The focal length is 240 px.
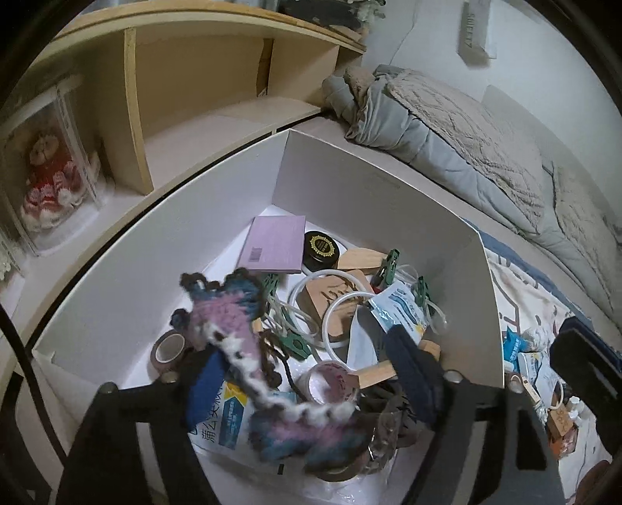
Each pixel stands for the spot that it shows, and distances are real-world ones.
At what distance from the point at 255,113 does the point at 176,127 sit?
223 mm

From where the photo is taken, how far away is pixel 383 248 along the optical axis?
0.969 ft

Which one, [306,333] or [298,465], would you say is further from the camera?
[306,333]

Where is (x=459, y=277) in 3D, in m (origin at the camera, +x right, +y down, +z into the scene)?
(0.174, 0.012, 0.237)

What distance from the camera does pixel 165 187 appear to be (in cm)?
29.8

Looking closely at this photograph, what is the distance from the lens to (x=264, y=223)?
0.279 meters

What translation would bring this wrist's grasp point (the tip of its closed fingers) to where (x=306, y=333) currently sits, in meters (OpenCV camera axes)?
(-0.001, 0.027, 0.084)

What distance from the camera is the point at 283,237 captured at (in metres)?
0.260

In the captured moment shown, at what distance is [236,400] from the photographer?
0.144 m

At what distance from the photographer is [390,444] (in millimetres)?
136

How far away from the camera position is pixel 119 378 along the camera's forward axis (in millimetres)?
132

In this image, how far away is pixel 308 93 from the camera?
0.672 m

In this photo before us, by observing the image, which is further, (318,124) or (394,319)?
(318,124)

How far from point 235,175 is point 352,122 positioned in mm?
612

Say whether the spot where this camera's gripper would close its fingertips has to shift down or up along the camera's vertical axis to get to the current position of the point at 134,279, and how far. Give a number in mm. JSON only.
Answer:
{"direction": "up", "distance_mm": 27}

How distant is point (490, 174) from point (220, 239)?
29.15 inches

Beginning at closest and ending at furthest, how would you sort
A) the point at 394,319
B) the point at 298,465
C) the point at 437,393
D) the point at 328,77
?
the point at 437,393 < the point at 298,465 < the point at 394,319 < the point at 328,77

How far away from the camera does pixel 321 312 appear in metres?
0.218

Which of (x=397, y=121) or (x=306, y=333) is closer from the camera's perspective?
(x=306, y=333)

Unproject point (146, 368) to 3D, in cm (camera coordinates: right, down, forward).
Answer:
(-13.6, 8.6, 15.4)

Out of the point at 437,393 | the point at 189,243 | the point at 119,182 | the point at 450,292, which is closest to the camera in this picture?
the point at 437,393

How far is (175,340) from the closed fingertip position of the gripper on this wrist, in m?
0.108

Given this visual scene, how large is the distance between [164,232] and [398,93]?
66.7 centimetres

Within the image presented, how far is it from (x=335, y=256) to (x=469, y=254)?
0.161m

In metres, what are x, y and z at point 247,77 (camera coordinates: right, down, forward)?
(-0.204, -0.630, 0.593)

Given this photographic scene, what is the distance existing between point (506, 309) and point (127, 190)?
66.6 centimetres

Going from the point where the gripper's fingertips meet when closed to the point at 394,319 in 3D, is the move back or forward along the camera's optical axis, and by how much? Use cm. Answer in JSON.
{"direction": "forward", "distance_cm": 7.1}
